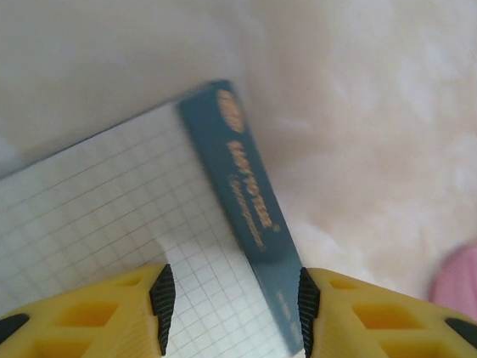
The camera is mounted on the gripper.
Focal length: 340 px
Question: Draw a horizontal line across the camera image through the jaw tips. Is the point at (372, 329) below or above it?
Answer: below

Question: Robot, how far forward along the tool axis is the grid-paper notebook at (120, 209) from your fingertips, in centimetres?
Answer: 1.1

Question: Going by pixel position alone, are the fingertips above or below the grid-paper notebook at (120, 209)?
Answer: below

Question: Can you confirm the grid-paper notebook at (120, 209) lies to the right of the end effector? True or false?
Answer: false

